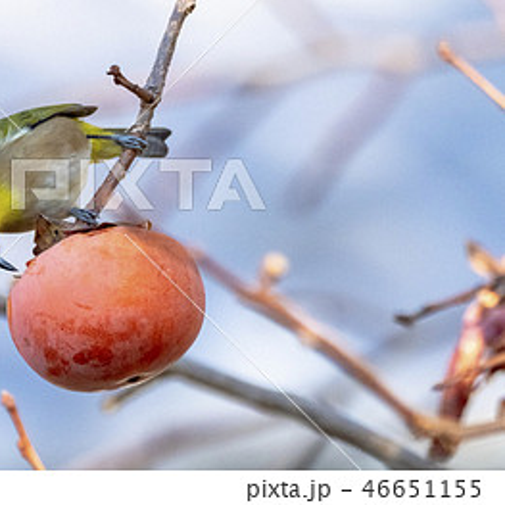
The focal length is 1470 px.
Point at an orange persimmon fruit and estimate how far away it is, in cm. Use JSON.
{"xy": [106, 308], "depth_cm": 52.1}
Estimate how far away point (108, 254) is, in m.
0.529
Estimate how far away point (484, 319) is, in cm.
55.4
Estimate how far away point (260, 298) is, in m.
0.578
